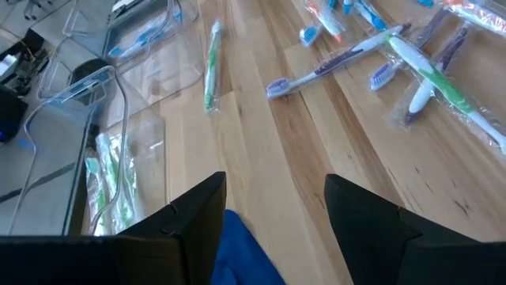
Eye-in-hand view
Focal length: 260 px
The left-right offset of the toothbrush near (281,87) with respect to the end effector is 0.9 in right.
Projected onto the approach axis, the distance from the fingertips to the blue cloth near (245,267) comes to 3.8 in.
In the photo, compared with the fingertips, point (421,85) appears higher.
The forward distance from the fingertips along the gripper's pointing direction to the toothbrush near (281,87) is 9.4 in.
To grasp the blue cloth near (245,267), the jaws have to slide left.
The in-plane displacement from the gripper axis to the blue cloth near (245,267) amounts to 0.8 in left and 5.6 in down.
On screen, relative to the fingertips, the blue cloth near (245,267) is lower.
